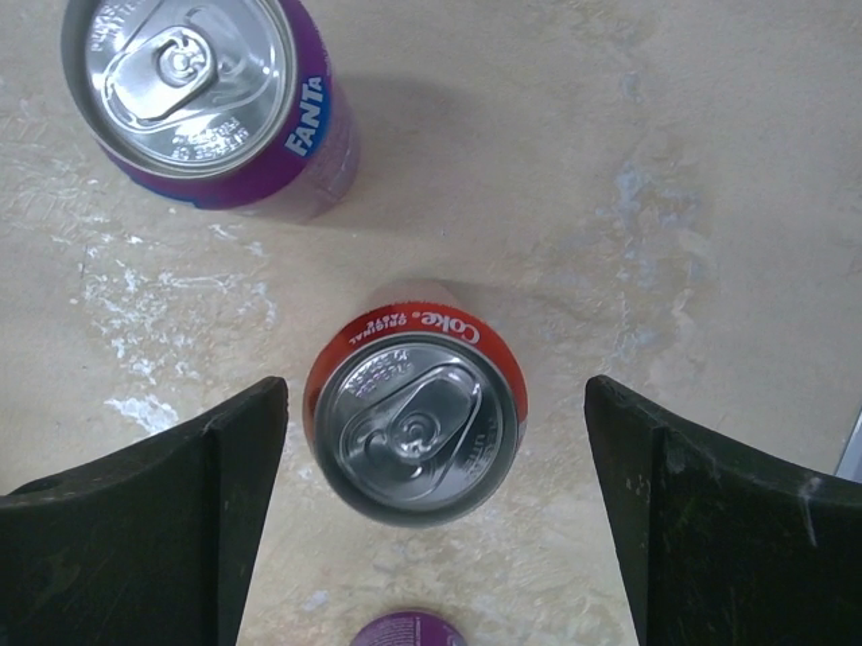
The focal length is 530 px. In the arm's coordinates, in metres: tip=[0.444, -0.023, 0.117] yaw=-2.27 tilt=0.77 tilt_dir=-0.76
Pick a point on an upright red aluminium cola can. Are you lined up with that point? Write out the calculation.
Upright red aluminium cola can: pixel (411, 428)
Spot straight below the gripper: (435, 386)
Gap right in the picture ≈ -0.008 m
Gap up in the picture ≈ -0.008 m
Picture right, in the arm's axes = (cos(yaw), sin(yaw)) = (cos(-2.27), sin(-2.27)) = (-0.644, -0.765)
Picture up, in the arm's axes = (-sin(yaw), cos(yaw)) = (0.765, -0.644)
Move = gap right * picture right + gap up * picture up = -0.008 * (-0.644, -0.765) + (-0.008) * (0.765, -0.644) = (-0.001, 0.011) m
Goal = tip + move = (0.444, -0.023) + (-0.001, 0.011) = (0.443, -0.012) m
Distance to move = sqrt((-0.001)^2 + 0.011^2) = 0.011 m
Lined up (within 0.02 m)? 0.011 < 0.02, so yes
